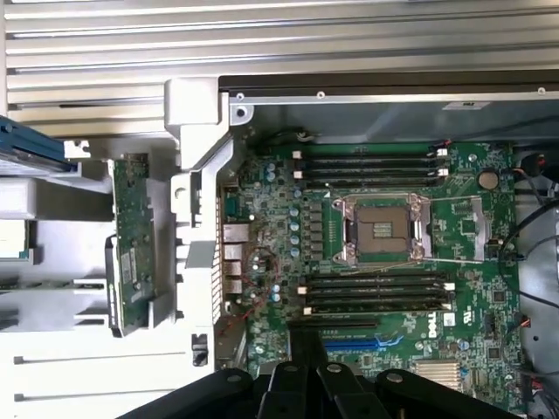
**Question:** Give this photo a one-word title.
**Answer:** Motherboard

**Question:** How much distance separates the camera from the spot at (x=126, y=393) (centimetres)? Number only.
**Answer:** 37

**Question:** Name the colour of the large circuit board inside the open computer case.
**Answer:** Green

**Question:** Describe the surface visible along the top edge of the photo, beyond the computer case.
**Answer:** Ridged silver metal

